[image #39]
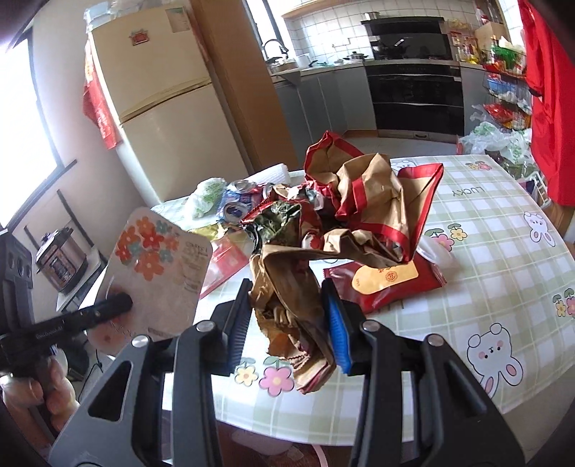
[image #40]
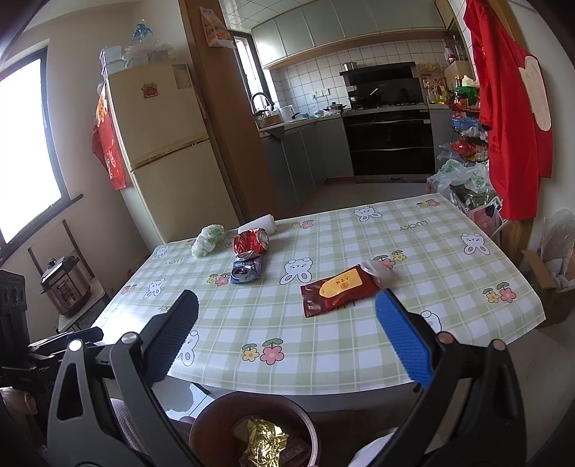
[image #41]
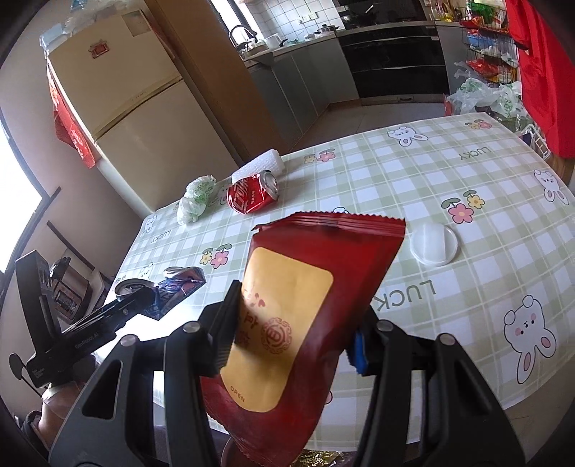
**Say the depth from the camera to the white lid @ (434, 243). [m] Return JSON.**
{"value_m": 0.23}

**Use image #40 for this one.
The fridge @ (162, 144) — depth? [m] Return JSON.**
{"value_m": 0.85}

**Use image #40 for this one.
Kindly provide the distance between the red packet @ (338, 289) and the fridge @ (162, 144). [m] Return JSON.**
{"value_m": 0.96}

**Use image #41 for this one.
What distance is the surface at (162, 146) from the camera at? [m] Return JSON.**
{"value_m": 0.72}

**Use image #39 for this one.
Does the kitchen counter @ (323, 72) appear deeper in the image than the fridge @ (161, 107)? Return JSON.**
{"value": true}

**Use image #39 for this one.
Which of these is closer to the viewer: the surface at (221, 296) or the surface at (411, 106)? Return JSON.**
{"value": "surface at (221, 296)"}

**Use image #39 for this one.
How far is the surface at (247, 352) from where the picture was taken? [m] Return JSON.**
{"value_m": 0.25}

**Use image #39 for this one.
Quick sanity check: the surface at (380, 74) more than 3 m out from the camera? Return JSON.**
{"value": false}

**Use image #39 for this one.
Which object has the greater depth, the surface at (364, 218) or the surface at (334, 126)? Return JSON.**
{"value": "surface at (334, 126)"}

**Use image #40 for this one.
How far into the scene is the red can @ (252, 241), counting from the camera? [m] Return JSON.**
{"value_m": 0.64}

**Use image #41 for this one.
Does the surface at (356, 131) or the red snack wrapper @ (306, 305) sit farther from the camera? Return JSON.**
{"value": "surface at (356, 131)"}

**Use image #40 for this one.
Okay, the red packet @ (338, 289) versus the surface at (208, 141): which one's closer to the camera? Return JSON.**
{"value": "red packet @ (338, 289)"}

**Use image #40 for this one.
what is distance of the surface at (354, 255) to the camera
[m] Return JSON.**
{"value_m": 0.51}

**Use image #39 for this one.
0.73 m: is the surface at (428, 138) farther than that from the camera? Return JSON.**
{"value": true}

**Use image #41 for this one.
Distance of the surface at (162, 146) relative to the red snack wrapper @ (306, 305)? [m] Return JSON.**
{"value_m": 0.89}

